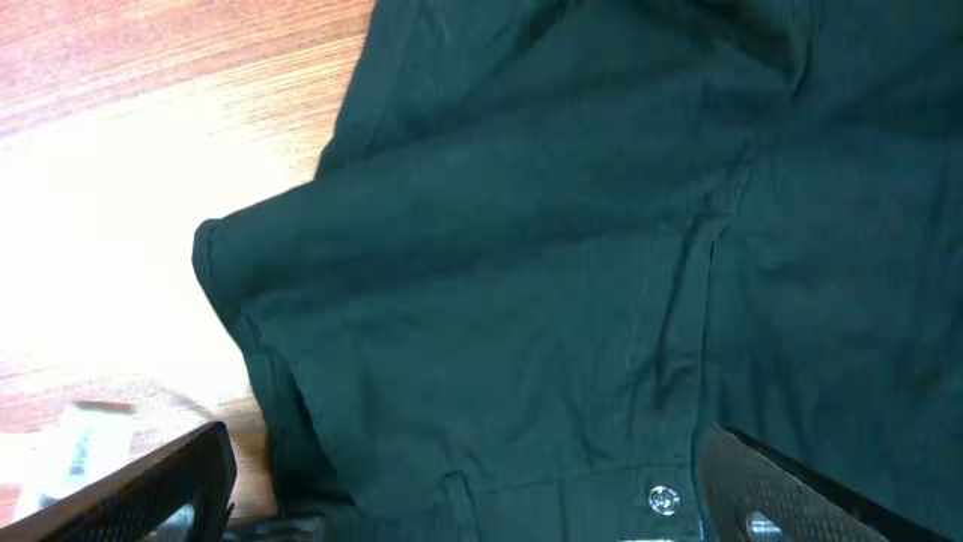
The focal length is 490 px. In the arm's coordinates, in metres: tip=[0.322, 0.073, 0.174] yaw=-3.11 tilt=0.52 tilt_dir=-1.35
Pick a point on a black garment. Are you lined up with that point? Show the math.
Black garment: at (613, 247)
Spot straight below the gripper: (513, 357)
Gap right in the image ≈ 0.057 m
Gap up in the image ≈ 0.063 m
Image right, in the arm's axes = (cos(yaw), sin(yaw)) = (cos(-3.11), sin(-3.11)) = (-1.000, -0.032)
Image up, in the arm's axes = (-sin(yaw), cos(yaw)) = (0.032, -1.000)
Move = gap right × image right + gap up × image up = 0.057 × (-1.000, -0.032) + 0.063 × (0.032, -1.000) = (-0.055, -0.065) m
Target = tip + move = (0.322, 0.073) + (-0.055, -0.065) = (0.267, 0.008) m
Length of the move = √((-0.055)² + (-0.065)²) = 0.085 m
Lined up (within 0.02 m)? 0.085 ≥ 0.02, so no
